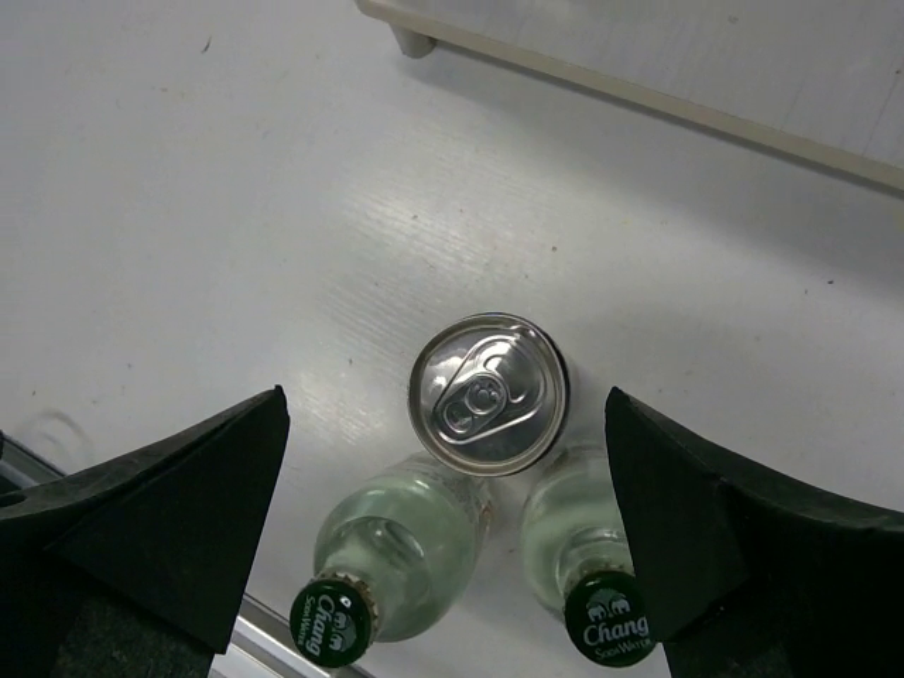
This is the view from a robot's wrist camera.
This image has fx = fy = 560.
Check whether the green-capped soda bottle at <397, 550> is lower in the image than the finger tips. yes
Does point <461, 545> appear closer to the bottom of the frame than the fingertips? yes
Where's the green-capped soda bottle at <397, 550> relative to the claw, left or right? left
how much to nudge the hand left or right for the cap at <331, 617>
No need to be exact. left 3 centimetres
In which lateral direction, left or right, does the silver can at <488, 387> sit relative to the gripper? right
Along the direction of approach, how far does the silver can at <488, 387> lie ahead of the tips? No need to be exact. about 2 centimetres
